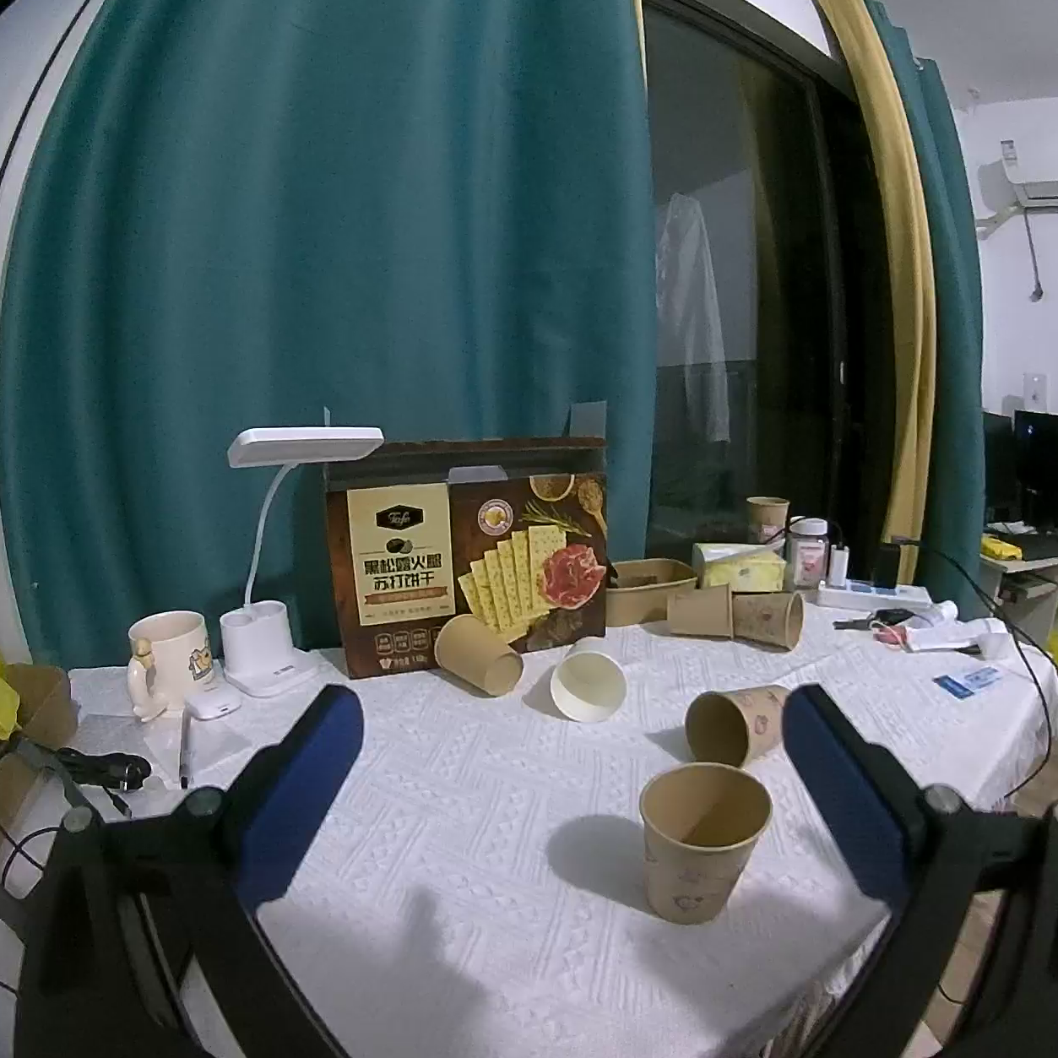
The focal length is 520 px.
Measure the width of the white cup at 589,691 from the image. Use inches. 2.9
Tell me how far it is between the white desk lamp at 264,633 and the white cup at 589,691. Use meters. 0.362
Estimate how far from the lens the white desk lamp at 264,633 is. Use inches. 19.8
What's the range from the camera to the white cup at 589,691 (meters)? 0.479
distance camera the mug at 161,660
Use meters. 0.398
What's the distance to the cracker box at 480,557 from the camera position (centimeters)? 57.3
